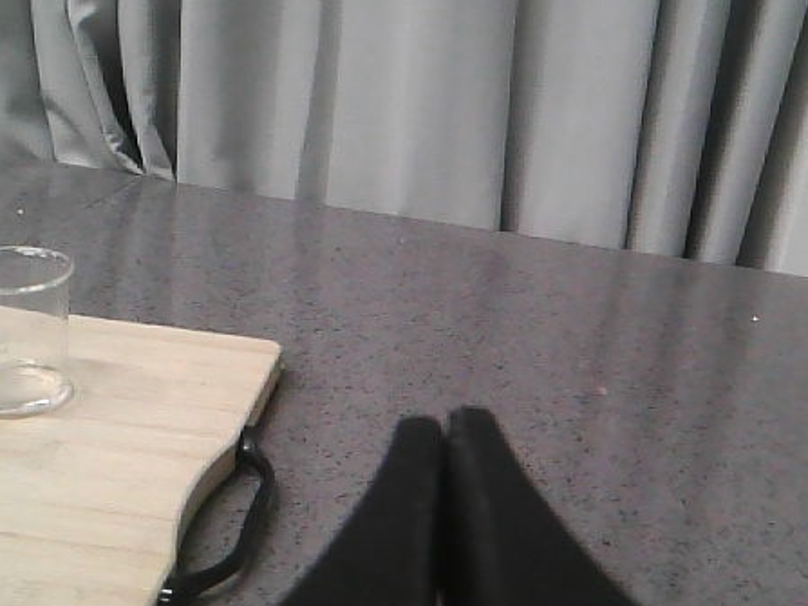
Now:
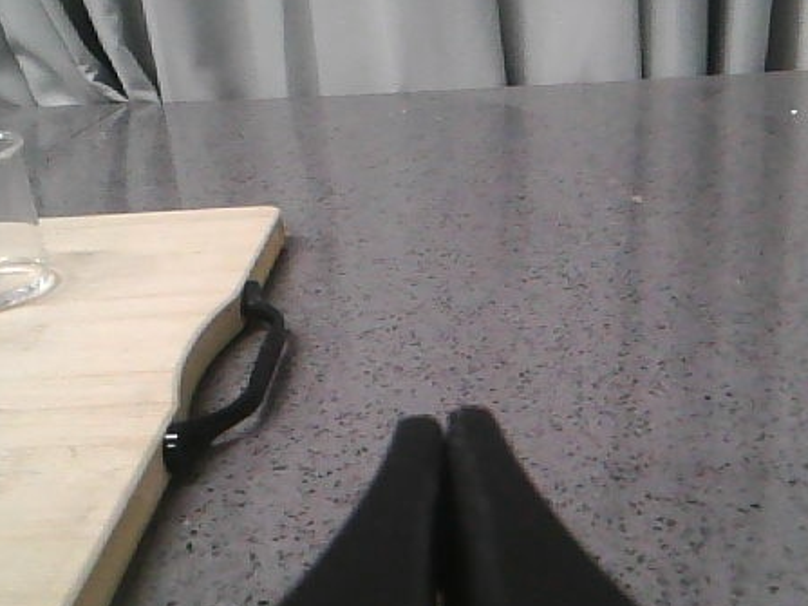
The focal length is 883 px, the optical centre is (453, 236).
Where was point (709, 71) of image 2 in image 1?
[685, 254]
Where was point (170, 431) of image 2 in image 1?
[166, 586]
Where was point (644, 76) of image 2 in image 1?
[626, 247]
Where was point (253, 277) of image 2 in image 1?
[250, 421]
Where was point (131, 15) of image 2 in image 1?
[165, 99]
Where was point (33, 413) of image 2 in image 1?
[45, 544]
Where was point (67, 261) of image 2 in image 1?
[83, 370]
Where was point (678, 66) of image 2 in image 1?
[658, 243]
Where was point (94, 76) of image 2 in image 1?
[118, 146]
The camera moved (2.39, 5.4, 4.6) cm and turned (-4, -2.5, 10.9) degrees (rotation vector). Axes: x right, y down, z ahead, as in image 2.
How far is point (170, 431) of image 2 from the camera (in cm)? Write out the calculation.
In image 1: (166, 586)
Lens distortion: small
Without the rotation = (166, 586) rotated by (4, 2.5, -10.9) degrees = (277, 555)
Shift in y = 555 − 431 = 124 px
Pixels from centre = 555 − 236 = 319 px
Depth = (focal length × move down − pixels from centre × move ahead) / shift = (883 × 5.4 − 319 × 4.6) / 124 = (4768.2 − 1467.4) / 124 = 3300.8 / 124 = 26.6 cm
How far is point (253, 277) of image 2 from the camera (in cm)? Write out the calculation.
In image 1: (250, 421)
Lens distortion: small
Without the rotation = (250, 421) rotated by (4, 2.5, -10.9) degrees = (324, 387)
Shift in y = 387 − 277 = 110 px
Pixels from centre = 387 − 236 = 151 px
Depth = (focal length × move down − pixels from centre × move ahead) / shift = (883 × 5.4 − 151 × 4.6) / 110 = (4768.2 − 694.6) / 110 = 4073.6 / 110 = 37.0 cm
